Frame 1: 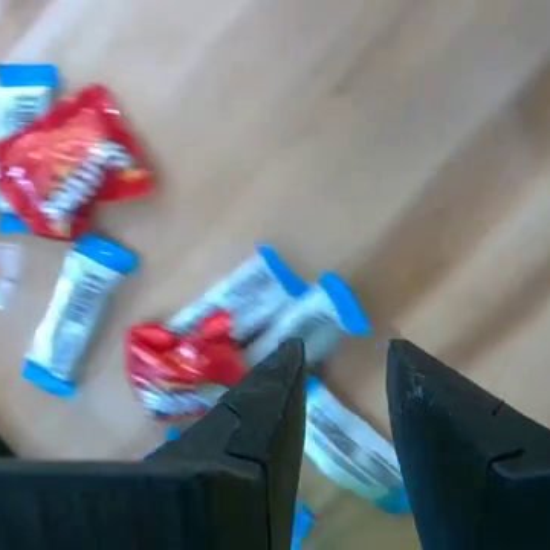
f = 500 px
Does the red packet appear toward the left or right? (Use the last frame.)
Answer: left
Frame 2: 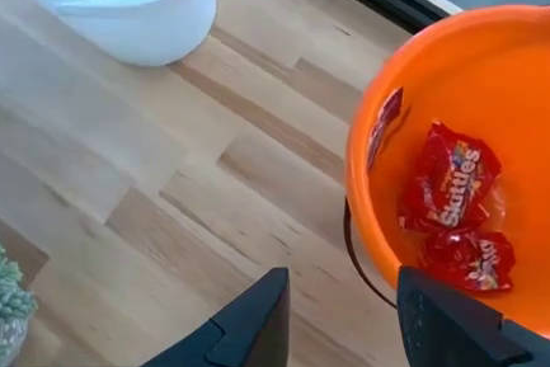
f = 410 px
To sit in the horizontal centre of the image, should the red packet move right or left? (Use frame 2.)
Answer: left
